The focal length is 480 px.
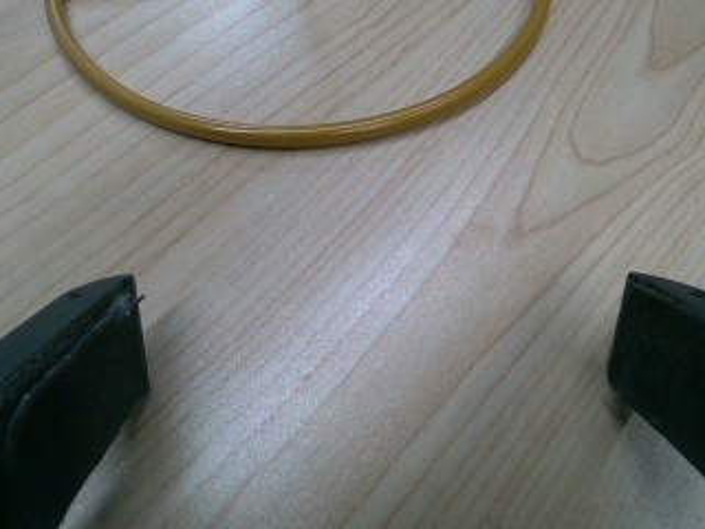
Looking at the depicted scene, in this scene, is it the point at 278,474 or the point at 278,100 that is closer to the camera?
the point at 278,474

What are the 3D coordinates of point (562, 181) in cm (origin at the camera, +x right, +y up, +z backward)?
(5.1, 2.0, -11.8)

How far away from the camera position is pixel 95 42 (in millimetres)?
136

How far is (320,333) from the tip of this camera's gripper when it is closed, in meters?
0.019

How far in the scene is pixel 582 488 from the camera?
8.9 centimetres

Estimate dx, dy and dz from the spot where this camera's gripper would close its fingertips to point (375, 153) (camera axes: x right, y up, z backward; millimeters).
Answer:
(2, 35, -7)

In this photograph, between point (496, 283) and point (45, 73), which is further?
point (45, 73)

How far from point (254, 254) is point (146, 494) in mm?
52

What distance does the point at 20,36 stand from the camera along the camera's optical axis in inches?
5.34

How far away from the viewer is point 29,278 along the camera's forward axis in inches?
4.03

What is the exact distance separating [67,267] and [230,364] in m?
0.045

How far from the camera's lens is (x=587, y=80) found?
0.134 metres

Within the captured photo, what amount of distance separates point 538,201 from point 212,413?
87mm

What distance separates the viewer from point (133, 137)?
12.1 cm

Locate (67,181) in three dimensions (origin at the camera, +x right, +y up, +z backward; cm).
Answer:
(-7.1, 2.0, -11.4)

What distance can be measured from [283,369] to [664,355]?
0.212 ft

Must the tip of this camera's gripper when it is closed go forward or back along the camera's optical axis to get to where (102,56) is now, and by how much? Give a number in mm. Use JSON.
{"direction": "forward", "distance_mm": 19}

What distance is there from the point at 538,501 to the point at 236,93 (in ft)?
0.385

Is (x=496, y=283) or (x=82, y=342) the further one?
(x=496, y=283)

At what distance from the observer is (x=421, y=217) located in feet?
0.370

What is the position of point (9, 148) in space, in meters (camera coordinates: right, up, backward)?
(-0.088, 0.030, -0.118)

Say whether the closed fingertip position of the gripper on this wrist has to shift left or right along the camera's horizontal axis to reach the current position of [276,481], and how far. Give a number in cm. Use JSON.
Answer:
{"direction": "left", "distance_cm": 1.7}

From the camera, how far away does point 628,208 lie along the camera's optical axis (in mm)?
116

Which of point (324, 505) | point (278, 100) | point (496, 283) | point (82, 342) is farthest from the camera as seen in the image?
point (278, 100)

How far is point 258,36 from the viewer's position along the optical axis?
138mm

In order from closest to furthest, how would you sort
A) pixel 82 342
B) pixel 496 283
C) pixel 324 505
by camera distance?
pixel 82 342
pixel 324 505
pixel 496 283

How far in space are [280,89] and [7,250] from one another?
7.8 cm
